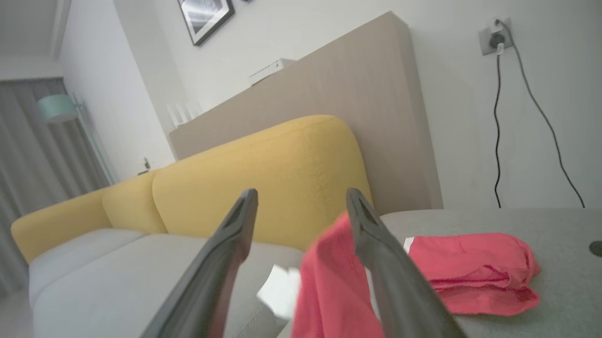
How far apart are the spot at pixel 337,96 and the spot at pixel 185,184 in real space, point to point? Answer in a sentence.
The distance is about 75.0 centimeters.
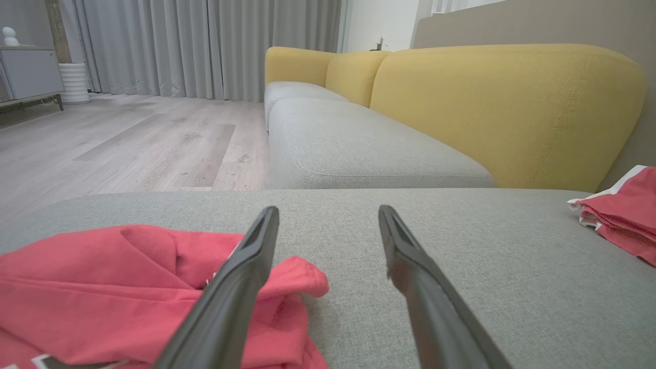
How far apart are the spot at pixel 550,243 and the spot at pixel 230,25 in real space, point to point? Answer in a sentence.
The distance is about 367.4 centimeters.
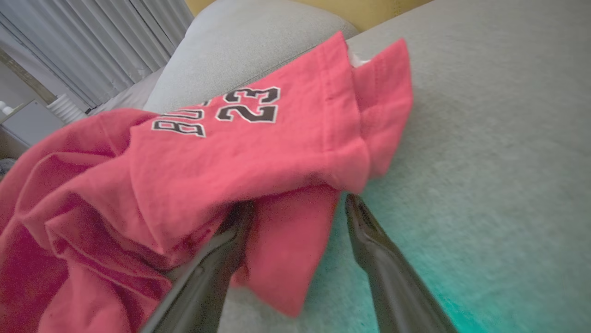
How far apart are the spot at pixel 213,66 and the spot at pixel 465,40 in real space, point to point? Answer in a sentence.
The distance is about 47.4 centimeters.
